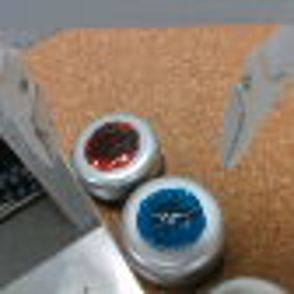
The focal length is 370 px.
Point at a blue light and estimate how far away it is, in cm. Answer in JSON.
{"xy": [166, 218], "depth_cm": 22.4}
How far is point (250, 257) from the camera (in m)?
0.252
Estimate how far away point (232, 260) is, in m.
0.253
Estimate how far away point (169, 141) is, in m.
0.316
